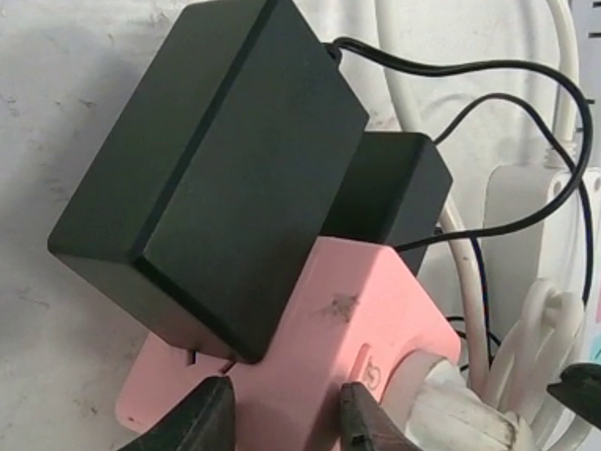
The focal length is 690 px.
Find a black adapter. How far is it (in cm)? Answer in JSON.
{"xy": [188, 226], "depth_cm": 13.4}
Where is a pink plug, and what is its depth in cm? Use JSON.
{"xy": [360, 317], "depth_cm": 15.3}
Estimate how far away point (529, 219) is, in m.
0.28
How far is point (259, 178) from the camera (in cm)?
14.7
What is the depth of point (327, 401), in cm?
14.8
